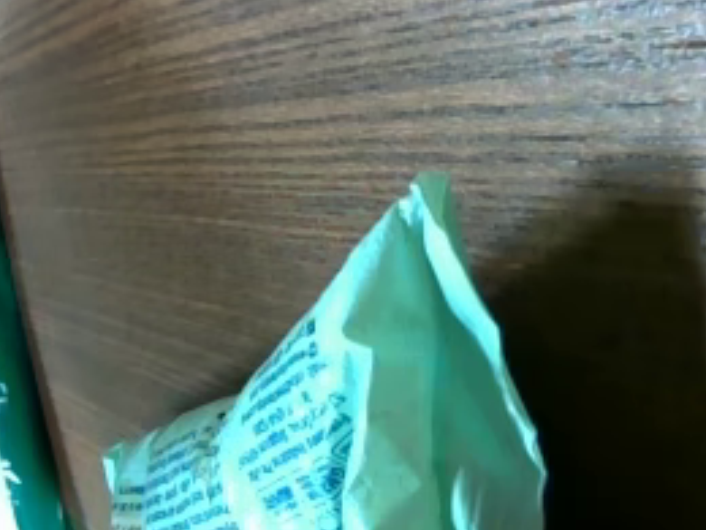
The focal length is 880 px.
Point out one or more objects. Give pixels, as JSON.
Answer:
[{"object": "packet", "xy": [351, 490]}]

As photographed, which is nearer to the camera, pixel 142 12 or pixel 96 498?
pixel 142 12

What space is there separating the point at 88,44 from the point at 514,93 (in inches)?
4.19

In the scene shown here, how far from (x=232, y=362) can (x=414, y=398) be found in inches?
3.15

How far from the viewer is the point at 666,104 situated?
69 mm

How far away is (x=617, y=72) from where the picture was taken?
7.3cm

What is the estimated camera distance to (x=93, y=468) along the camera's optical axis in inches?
9.22

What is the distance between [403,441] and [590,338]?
0.023 meters

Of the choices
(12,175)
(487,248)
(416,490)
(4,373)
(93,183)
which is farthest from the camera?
(4,373)

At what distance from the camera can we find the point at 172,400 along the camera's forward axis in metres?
0.174

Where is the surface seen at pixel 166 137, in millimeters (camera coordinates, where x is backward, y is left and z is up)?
(-147, 30, 21)

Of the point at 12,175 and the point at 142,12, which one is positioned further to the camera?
the point at 12,175

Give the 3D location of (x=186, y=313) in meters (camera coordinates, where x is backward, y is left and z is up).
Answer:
(-0.159, 0.029, -0.009)

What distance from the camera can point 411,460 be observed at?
0.070 metres

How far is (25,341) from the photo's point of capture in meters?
0.254

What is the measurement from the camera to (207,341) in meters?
0.154

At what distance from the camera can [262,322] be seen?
136mm
